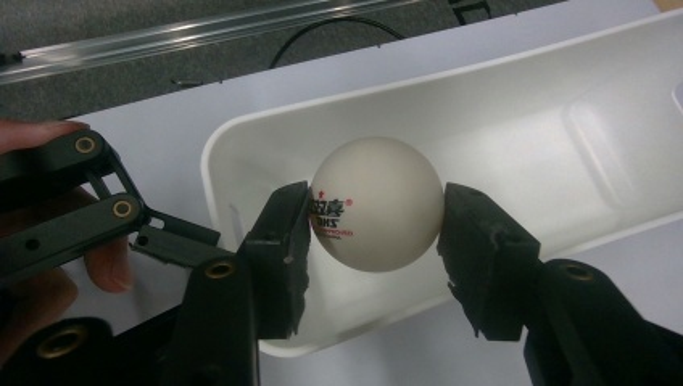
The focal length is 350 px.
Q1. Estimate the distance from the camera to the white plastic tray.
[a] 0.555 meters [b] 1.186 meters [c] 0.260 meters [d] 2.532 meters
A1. c

